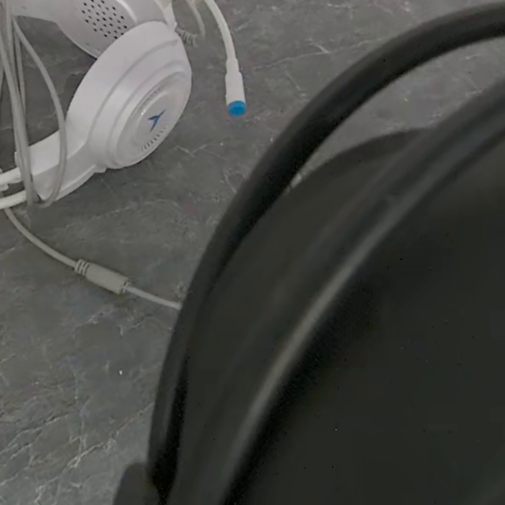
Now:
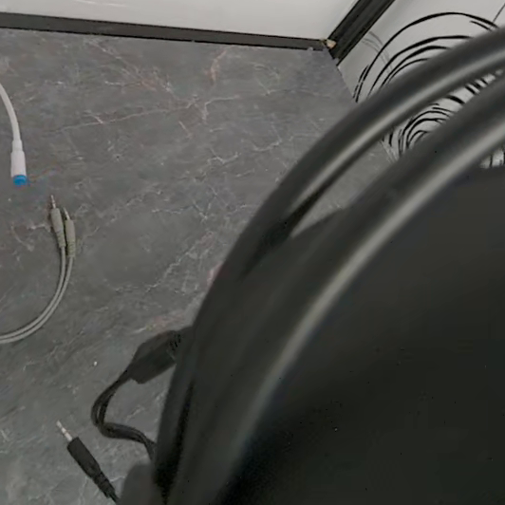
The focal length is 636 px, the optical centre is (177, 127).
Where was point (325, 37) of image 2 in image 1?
out of view
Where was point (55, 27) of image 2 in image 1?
out of view
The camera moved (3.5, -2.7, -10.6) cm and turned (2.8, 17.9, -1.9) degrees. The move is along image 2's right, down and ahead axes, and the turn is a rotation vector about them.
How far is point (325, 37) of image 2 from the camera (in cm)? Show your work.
Same point in image 1: out of view, so can't triangulate
Depth ≈ 96.8 cm
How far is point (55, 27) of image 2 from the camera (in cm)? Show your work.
Same point in image 1: out of view, so can't triangulate
Depth ≈ 72.5 cm
